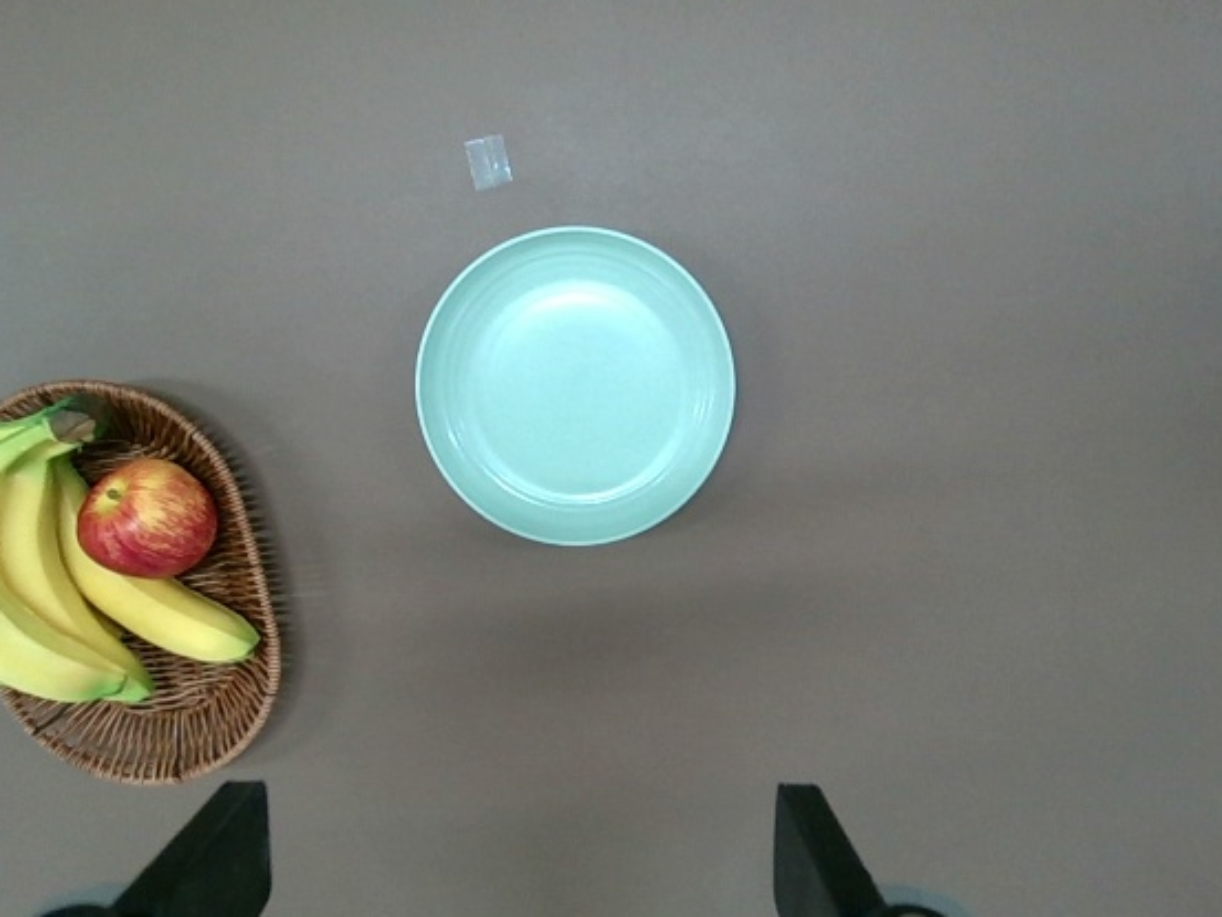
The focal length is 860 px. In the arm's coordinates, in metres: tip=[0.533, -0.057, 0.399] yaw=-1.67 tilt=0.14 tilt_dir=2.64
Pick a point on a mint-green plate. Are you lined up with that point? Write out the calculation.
Mint-green plate: pixel (575, 370)
Going straight down, the gripper lands at: (596, 440)
Error right in the image ≈ -0.014 m
Error up in the image ≈ 0.046 m
Image right, in the arm's axes = (cos(yaw), sin(yaw)) = (cos(-1.67), sin(-1.67)) = (-0.099, -0.995)
Image up, in the arm's axes = (-sin(yaw), cos(yaw)) = (0.995, -0.099)
Move = error right * image right + error up * image up = -0.014 * (-0.099, -0.995) + 0.046 * (0.995, -0.099) = (0.047, 0.009) m
Goal = tip + move = (0.533, -0.057) + (0.047, 0.009) = (0.580, -0.048) m
Length of the move = sqrt(0.047^2 + 0.009^2) = 0.048 m
Lined up (within 0.02 m)? 0.048 >= 0.02, so no
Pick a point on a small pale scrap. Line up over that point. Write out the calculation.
Small pale scrap: pixel (491, 171)
Going straight down, the gripper lands at: (596, 440)
Error right in the image ≈ -0.063 m
Error up in the image ≈ 0.169 m
Image right, in the arm's axes = (cos(yaw), sin(yaw)) = (cos(-1.67), sin(-1.67)) = (-0.099, -0.995)
Image up, in the arm's axes = (-sin(yaw), cos(yaw)) = (0.995, -0.099)
Move = error right * image right + error up * image up = -0.063 * (-0.099, -0.995) + 0.169 * (0.995, -0.099) = (0.174, 0.046) m
Goal = tip + move = (0.533, -0.057) + (0.174, 0.046) = (0.707, -0.011) m
Length of the move = sqrt(0.174^2 + 0.046^2) = 0.180 m
Lined up before the move (within 0.02 m)? 0.180 >= 0.02, so no
